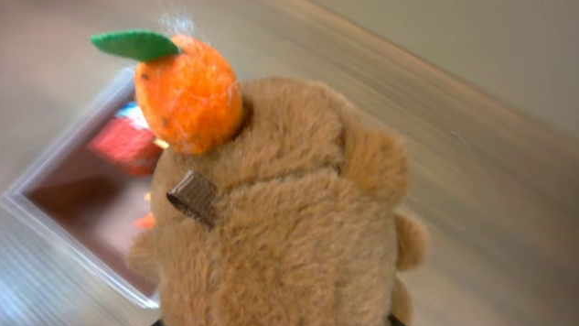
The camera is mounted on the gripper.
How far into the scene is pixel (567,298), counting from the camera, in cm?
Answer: It's about 36.9 cm away.
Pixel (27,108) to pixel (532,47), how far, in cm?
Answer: Just about 69.1 cm.
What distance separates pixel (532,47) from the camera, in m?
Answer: Roughly 0.374 m.
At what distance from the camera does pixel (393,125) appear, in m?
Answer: About 0.442 m from the camera.
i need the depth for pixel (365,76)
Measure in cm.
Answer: 47.1 cm or so.
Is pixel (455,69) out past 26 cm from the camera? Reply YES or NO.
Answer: YES.
